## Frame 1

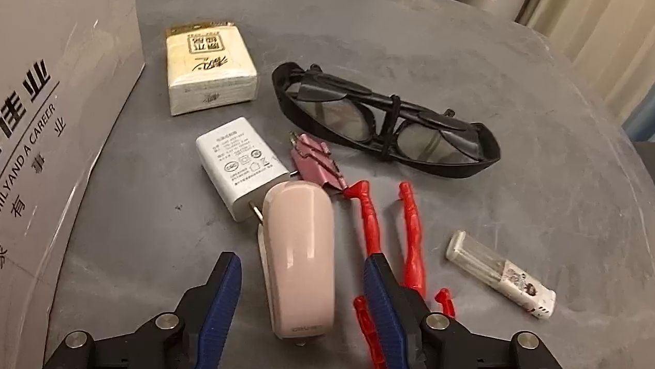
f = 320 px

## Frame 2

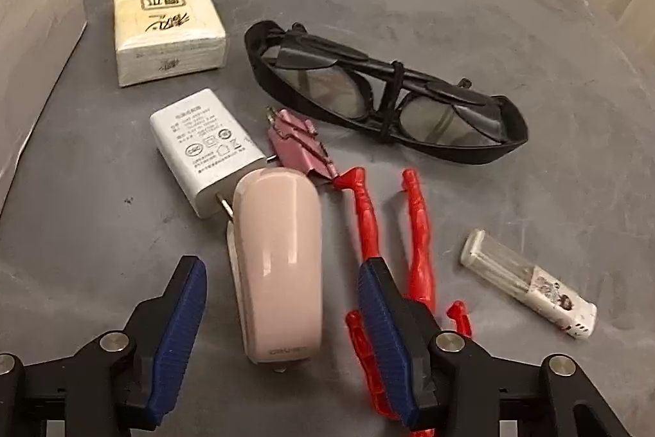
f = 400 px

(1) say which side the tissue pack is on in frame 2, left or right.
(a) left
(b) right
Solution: (a)
